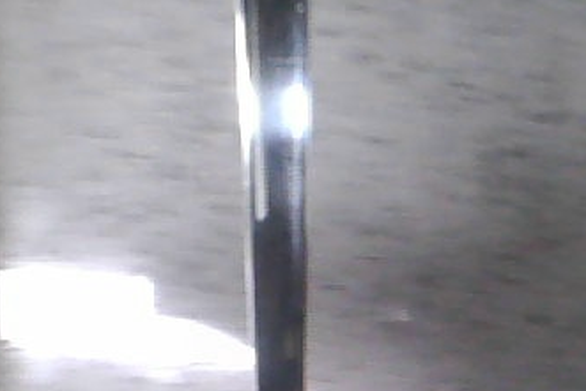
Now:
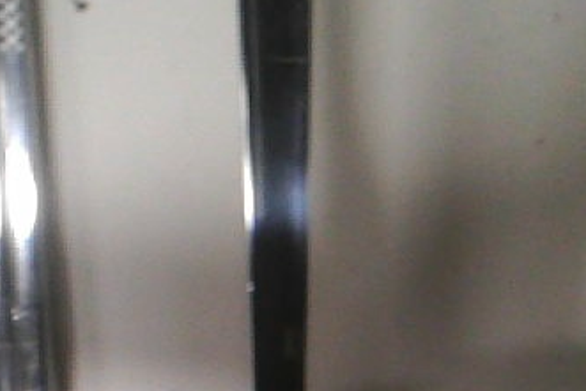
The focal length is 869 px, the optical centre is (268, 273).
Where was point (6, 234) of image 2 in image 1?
out of view
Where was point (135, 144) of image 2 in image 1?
out of view
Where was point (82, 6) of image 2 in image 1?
out of view
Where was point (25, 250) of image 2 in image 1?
out of view
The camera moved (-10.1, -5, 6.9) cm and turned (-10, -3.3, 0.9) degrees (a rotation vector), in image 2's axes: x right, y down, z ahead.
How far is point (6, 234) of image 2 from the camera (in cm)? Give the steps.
Same point in image 1: out of view, so can't triangulate
Depth ≈ 13.2 cm
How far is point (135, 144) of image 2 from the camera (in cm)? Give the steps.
Same point in image 1: out of view, so can't triangulate
Depth ≈ 12.4 cm
